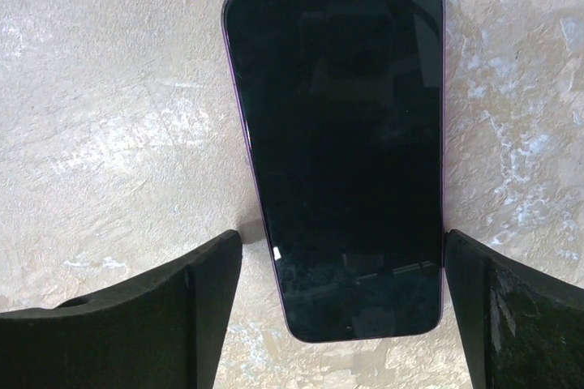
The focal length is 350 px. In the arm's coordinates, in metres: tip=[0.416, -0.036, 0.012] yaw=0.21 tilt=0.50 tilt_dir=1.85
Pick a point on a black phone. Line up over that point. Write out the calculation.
Black phone: at (337, 68)
Going straight down, the gripper lands at: (341, 236)
Error right in the picture ≈ 0.000 m
Error up in the picture ≈ 0.067 m
Picture right, in the arm's axes = (cos(yaw), sin(yaw)) = (cos(0.21), sin(0.21)) = (0.978, 0.208)
Picture up, in the arm's axes = (-sin(yaw), cos(yaw)) = (-0.208, 0.978)
Move = error right * picture right + error up * picture up = 0.000 * (0.978, 0.208) + 0.067 * (-0.208, 0.978) = (-0.014, 0.066) m
New position = tip + move = (0.416, -0.036) + (-0.014, 0.066) = (0.402, 0.030) m
Length of the move = sqrt((-0.014)^2 + 0.066^2) = 0.067 m
Lined up before the move (within 0.02 m)? 0.067 >= 0.02, so no
